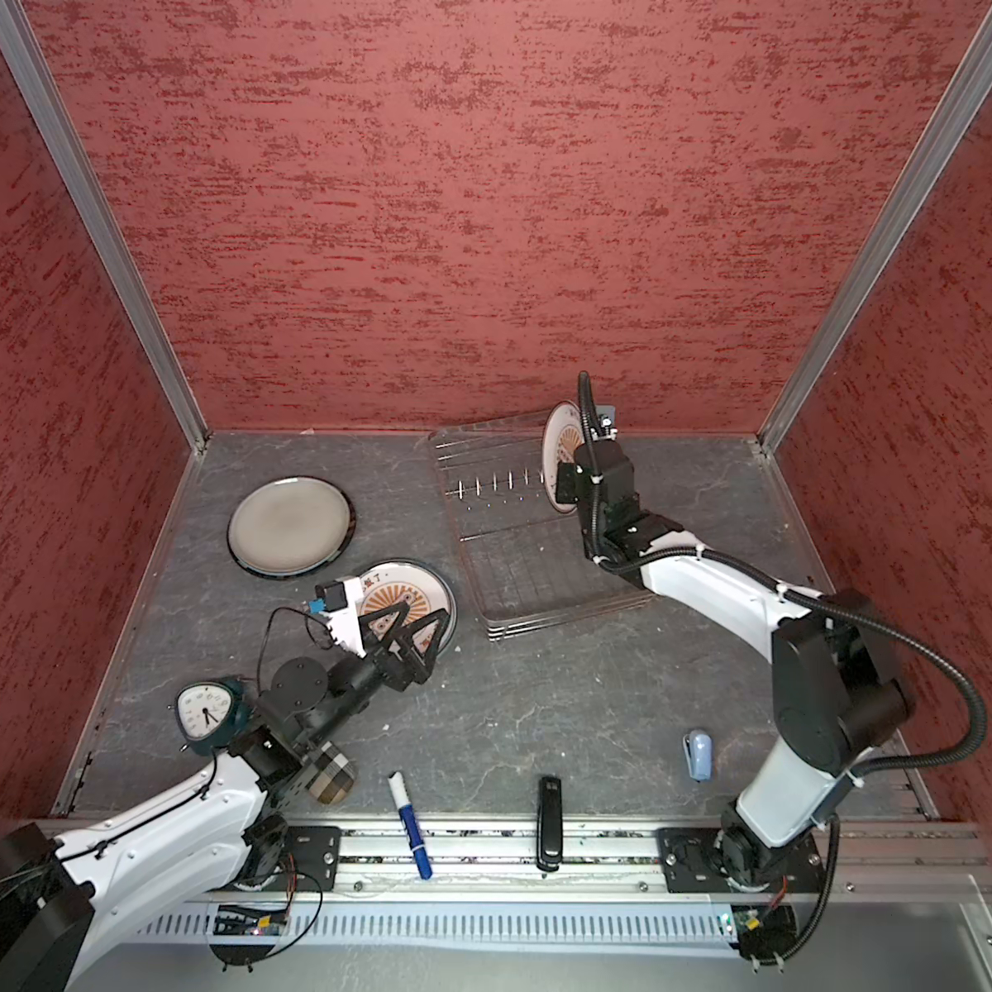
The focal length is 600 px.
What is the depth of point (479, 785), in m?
0.812
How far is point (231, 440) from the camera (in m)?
1.243
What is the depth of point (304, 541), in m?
1.042
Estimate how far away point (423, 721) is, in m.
0.871
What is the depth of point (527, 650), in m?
0.942
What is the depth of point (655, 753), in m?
0.847
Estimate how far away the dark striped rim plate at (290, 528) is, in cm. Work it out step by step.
Real size ≈ 22.3 cm
Opposite edges: (226, 528), (355, 528)
Apparent size = 355 − 226 = 129 px
Distance from the camera = focal length × real size ÷ apparent size = 600 × 22.3 ÷ 129 = 103.7 cm
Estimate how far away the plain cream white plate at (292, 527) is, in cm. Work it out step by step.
Real size ≈ 22.1 cm
Opposite edges: (228, 527), (355, 527)
Apparent size = 355 − 228 = 127 px
Distance from the camera = focal length × real size ÷ apparent size = 600 × 22.1 ÷ 127 = 104.4 cm
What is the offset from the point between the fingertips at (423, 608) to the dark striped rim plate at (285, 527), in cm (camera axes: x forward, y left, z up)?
28.8, 26.0, 8.7
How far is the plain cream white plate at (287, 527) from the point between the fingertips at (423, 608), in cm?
39.7
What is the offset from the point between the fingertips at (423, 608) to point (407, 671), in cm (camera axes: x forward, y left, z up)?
-7.2, 1.4, -5.9
